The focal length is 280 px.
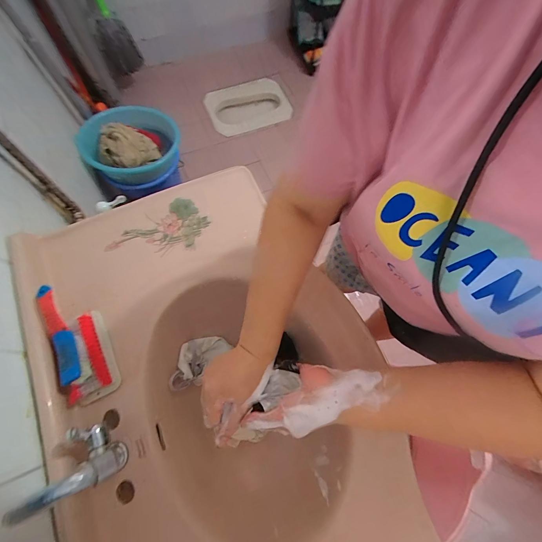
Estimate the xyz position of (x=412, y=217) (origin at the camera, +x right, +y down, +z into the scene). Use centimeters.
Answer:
(11.4, -4.3, 22.4)

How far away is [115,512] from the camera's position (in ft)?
1.217

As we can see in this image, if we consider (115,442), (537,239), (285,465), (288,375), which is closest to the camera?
(537,239)

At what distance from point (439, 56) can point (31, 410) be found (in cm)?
56.4

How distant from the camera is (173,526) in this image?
0.379 metres

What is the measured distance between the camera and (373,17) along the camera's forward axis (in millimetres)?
177

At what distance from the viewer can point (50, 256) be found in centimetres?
47.4

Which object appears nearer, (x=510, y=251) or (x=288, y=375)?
(x=510, y=251)

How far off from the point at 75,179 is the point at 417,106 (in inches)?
40.12

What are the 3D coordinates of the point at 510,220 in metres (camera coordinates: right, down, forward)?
(0.166, -0.035, 0.193)

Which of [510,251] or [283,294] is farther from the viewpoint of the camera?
[283,294]

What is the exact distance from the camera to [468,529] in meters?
0.623

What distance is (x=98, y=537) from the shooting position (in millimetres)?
355

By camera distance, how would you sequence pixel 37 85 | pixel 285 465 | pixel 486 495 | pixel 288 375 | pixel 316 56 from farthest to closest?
1. pixel 316 56
2. pixel 37 85
3. pixel 486 495
4. pixel 285 465
5. pixel 288 375

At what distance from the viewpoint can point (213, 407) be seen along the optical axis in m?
0.337

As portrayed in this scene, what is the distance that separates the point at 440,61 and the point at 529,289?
0.543 ft

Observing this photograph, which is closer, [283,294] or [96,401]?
[283,294]

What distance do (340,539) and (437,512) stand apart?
0.517 m

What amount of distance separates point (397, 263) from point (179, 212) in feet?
1.300

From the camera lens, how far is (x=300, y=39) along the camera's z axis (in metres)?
1.764

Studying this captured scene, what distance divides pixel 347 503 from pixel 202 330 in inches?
13.47

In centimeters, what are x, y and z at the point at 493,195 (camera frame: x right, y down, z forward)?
(15.4, -5.2, 19.2)

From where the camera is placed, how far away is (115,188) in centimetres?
100.4
